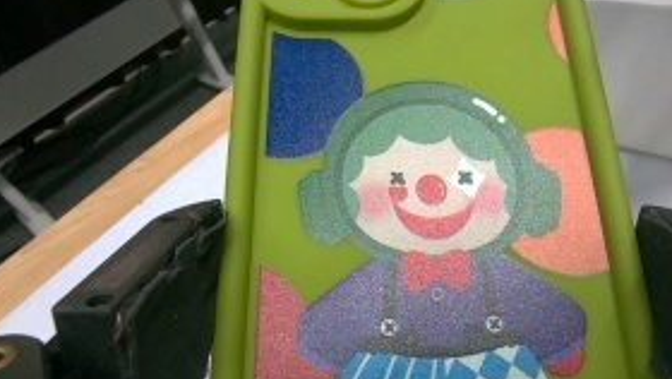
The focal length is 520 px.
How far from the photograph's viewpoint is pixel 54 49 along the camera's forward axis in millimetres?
1557

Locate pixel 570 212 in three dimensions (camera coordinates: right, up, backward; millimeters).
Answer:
(40, -4, -87)

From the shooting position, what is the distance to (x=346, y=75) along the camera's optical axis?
0.330 feet

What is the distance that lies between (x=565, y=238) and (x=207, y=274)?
0.193 feet

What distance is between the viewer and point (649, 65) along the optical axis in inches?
9.69

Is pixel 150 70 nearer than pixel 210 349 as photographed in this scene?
No

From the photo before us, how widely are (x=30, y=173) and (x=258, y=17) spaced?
2069 millimetres

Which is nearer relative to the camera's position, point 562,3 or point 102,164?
point 562,3

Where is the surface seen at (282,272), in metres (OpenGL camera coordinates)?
(-0.009, -0.014, -0.087)

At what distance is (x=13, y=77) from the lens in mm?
1509

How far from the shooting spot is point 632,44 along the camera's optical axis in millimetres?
245

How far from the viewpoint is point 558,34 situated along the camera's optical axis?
0.101 metres

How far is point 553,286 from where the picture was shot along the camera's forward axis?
0.083 meters

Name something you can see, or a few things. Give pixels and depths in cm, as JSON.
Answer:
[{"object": "green phone case", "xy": [428, 217], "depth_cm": 8.8}]

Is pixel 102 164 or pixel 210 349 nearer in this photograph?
pixel 210 349

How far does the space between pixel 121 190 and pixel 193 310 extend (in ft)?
1.395

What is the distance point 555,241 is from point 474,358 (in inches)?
0.96

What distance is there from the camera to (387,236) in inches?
3.46
